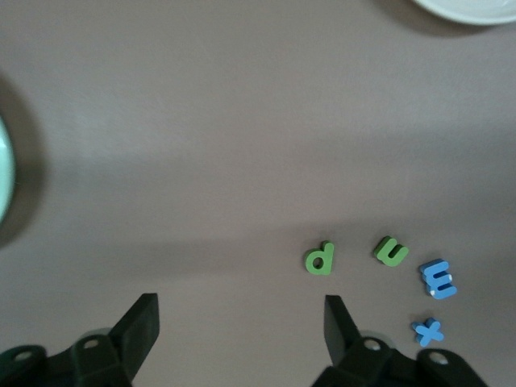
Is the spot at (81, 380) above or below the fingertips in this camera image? below
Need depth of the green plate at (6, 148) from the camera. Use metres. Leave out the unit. 0.256
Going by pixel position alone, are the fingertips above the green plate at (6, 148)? no
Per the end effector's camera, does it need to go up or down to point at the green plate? up
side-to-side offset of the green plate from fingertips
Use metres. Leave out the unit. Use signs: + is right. -0.201
